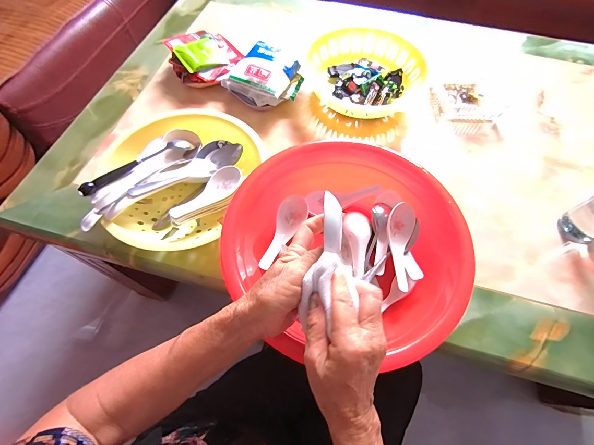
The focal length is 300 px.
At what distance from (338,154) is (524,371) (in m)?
0.380

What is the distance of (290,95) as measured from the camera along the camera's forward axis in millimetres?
585

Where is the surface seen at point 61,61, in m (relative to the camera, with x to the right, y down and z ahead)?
(-0.687, -0.471, 0.871)

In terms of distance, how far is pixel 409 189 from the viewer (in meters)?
0.433

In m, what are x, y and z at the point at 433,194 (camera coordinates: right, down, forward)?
(0.187, -0.039, 0.409)

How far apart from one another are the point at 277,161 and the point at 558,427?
0.951 m

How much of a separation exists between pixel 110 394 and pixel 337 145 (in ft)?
1.269

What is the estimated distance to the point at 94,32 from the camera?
3.076 ft

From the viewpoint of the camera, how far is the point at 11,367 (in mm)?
839

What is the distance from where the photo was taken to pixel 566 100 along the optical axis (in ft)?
2.064

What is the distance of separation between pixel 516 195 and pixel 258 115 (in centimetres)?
49.1

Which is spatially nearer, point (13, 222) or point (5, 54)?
point (13, 222)

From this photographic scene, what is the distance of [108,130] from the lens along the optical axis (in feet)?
1.881

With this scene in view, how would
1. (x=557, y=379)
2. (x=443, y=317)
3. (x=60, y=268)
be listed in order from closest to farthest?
(x=443, y=317) → (x=557, y=379) → (x=60, y=268)

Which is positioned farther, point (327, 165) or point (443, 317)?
point (327, 165)

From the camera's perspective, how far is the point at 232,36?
670 mm

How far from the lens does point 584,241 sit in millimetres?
473

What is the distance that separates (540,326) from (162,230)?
0.564 metres

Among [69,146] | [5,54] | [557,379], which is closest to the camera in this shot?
[557,379]

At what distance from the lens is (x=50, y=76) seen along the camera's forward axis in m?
0.854

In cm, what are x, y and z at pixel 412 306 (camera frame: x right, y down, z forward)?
(15.0, 10.9, 38.6)

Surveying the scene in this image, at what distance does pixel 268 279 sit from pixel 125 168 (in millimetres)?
316

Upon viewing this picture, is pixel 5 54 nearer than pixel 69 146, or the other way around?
pixel 69 146
